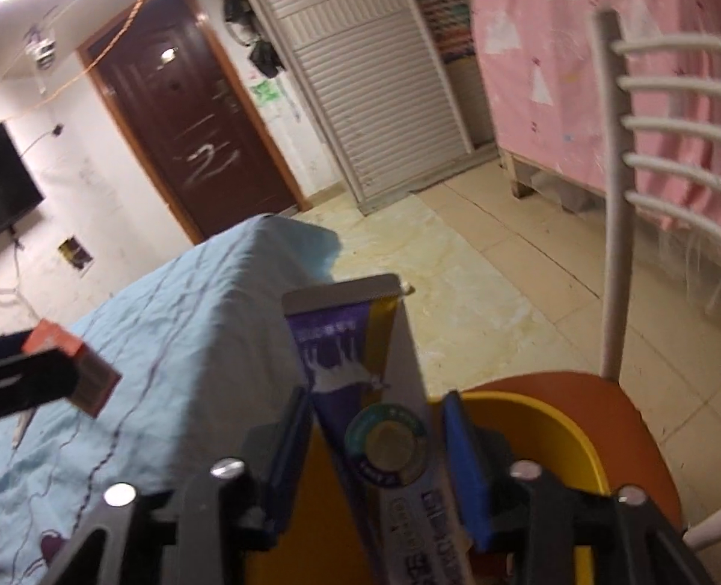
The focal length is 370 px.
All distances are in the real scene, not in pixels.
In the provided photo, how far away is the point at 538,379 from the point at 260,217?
40.8 centimetres

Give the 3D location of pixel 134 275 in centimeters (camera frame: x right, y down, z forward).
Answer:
(-147.8, -12.6, 209.9)

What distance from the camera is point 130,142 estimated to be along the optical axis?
6.742ft

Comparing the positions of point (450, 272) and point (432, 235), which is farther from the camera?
point (432, 235)

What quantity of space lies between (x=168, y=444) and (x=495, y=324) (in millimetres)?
1087

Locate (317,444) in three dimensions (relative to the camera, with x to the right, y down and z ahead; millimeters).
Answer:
(-33, 114, 260)

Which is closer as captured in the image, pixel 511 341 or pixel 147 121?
pixel 511 341

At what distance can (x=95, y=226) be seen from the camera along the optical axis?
185.1 centimetres

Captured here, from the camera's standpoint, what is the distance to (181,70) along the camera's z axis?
196.5cm

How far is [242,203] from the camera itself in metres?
2.55

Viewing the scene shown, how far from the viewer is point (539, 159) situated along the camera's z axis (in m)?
1.25

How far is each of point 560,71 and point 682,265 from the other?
0.70 metres

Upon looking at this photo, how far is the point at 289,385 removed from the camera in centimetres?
28.0

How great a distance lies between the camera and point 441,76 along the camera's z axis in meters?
1.75

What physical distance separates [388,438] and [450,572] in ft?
0.17

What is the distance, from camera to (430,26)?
162.4cm
